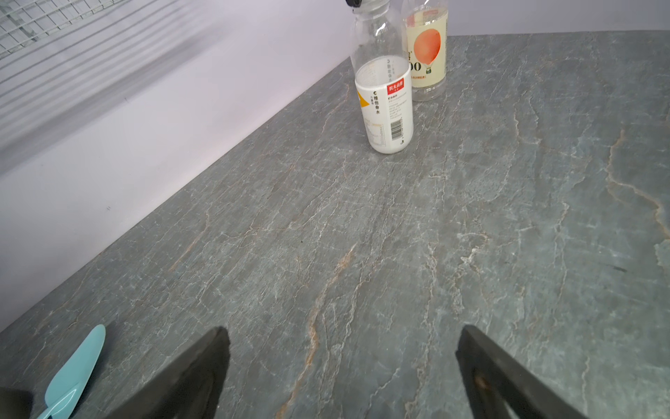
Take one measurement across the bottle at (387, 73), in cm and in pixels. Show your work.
Actual size ≈ 6.6 cm
Endpoints: (355, 79), (409, 70)
Size in pixels = √((409 − 355)² + (79 − 70)²) = 55 px
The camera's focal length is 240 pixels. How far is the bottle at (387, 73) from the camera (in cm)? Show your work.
Depth = focal length × actual size ÷ size in pixels = 240 × 6.6 ÷ 55 = 28.8 cm
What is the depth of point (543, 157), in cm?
26.6
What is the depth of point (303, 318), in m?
0.241
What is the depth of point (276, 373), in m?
0.218
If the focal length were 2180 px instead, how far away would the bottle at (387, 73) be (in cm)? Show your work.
Depth = focal length × actual size ÷ size in pixels = 2180 × 6.6 ÷ 55 = 261.6 cm
